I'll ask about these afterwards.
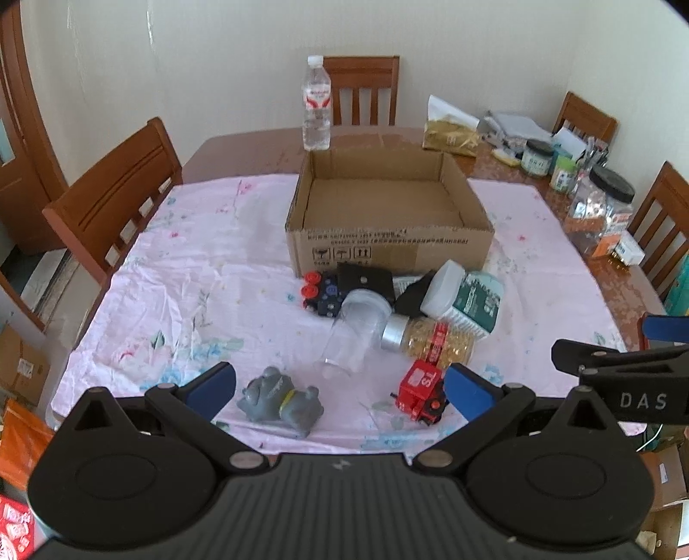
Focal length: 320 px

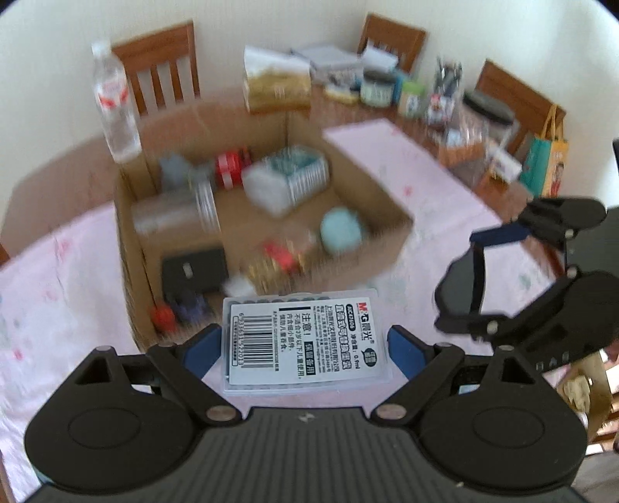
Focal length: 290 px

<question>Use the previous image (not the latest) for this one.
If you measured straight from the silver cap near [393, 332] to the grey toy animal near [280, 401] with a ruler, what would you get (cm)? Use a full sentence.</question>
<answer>The distance separating the silver cap near [393, 332] and the grey toy animal near [280, 401] is roughly 12.6 cm.</answer>
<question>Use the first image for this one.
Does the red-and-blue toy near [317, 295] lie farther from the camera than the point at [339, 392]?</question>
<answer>yes</answer>
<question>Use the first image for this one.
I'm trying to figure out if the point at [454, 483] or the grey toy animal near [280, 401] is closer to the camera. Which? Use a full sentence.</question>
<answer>For the point at [454, 483] versus the grey toy animal near [280, 401], closer to the camera is the point at [454, 483].</answer>
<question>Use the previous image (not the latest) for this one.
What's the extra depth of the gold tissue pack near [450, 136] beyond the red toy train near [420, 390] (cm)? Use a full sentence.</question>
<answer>The gold tissue pack near [450, 136] is more remote from the camera than the red toy train near [420, 390] by 36.4 cm.</answer>
